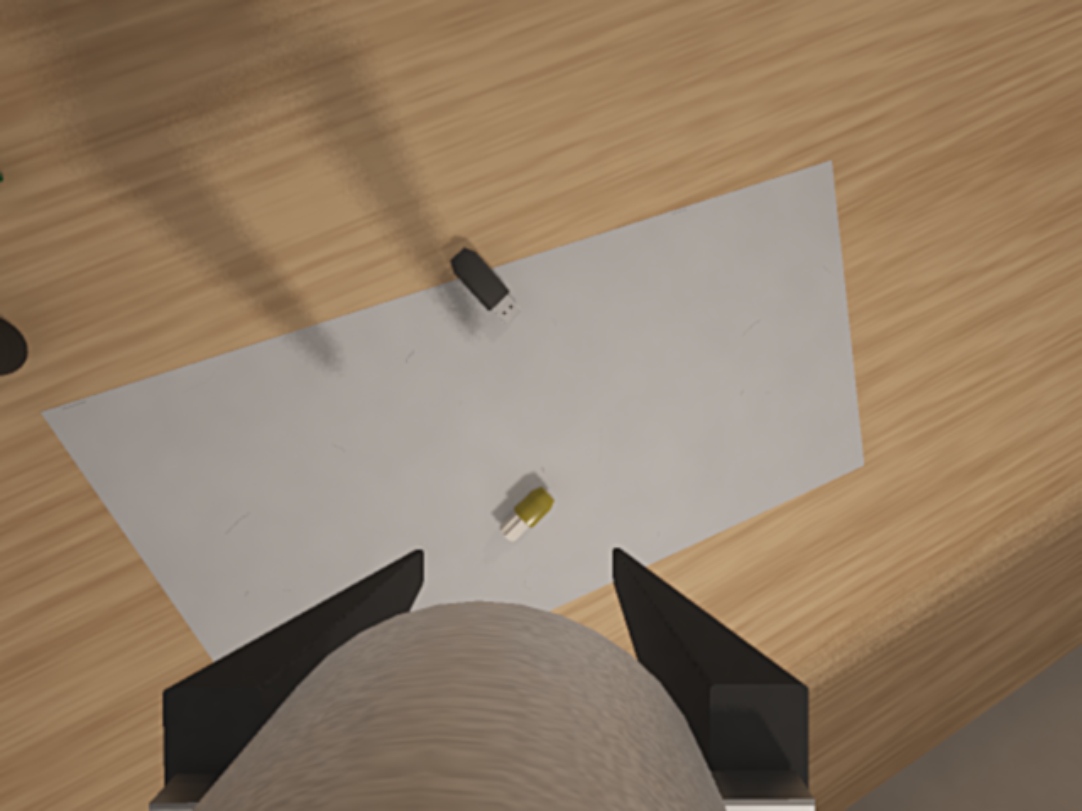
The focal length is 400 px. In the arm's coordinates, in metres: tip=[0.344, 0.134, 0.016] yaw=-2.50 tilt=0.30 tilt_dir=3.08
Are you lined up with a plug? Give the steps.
Plug: pixel (528, 512)
Spot straight below the gripper: (491, 478)
Offset right in the image ≈ 0.021 m
Offset up in the image ≈ -0.019 m
Image right, in the arm's axes = (cos(yaw), sin(yaw)) = (cos(-2.50), sin(-2.50)) = (-0.801, -0.598)
Image up, in the arm's axes = (-sin(yaw), cos(yaw)) = (0.598, -0.801)
Move = offset right · image right + offset up · image up = 0.021 · (-0.801, -0.598) + (-0.019) · (0.598, -0.801) = (-0.028, 0.003) m
New position = tip + move = (0.344, 0.134) + (-0.028, 0.003) = (0.316, 0.137) m
Distance to move = √((-0.028)² + 0.003²) = 0.028 m
Lined up (within 0.02 m)? 0.028 ≥ 0.02, so no
